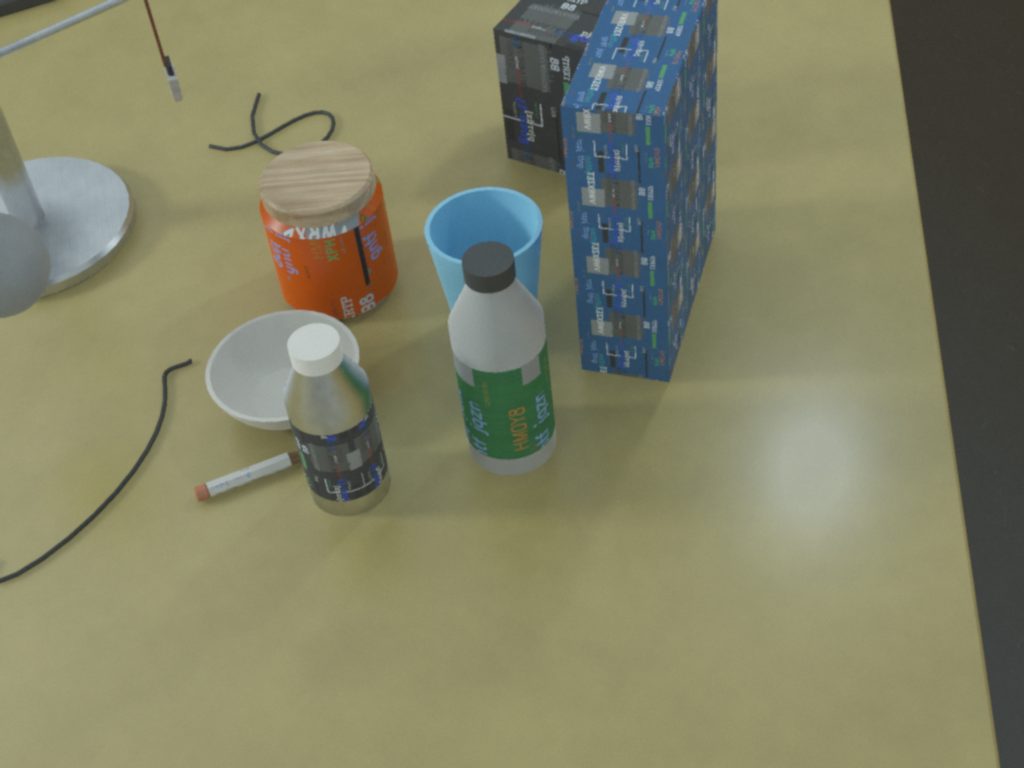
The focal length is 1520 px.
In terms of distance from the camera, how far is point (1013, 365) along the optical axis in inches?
87.41

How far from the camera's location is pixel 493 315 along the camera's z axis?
2.836 ft

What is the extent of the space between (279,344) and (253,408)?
0.051 meters

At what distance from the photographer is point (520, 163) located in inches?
45.86

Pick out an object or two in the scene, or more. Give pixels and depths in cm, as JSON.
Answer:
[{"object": "plug", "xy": [173, 80], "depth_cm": 109.7}, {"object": "pencil", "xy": [246, 475], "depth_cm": 96.0}]

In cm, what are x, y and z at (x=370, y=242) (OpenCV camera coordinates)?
(-9.6, -9.6, 102.4)

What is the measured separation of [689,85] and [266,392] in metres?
0.345

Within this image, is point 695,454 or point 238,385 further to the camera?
point 238,385

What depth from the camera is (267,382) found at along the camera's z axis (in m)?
1.021

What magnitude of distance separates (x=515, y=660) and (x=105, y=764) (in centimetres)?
23.3

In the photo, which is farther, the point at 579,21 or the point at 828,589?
the point at 579,21

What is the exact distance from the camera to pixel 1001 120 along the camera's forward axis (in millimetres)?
2610

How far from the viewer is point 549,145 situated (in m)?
1.136

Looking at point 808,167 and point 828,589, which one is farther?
point 808,167

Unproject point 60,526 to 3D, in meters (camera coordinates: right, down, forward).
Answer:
(-0.285, 0.090, 0.956)

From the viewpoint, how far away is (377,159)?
1184mm

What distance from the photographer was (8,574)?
3.060ft

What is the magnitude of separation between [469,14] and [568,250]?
12.76 inches
